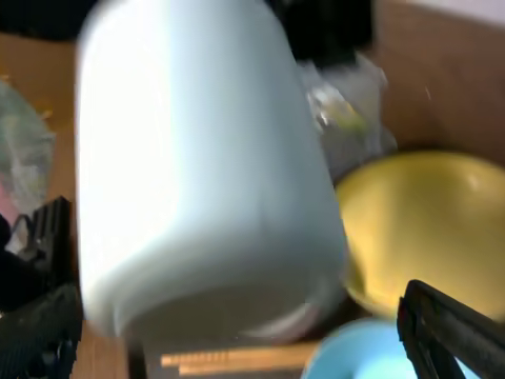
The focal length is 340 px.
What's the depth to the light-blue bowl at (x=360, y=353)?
approximately 25.0 cm
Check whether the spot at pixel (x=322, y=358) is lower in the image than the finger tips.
yes
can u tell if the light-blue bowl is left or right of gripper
right
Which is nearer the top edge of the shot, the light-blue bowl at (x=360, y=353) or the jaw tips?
the jaw tips
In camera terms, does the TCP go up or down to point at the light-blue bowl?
down
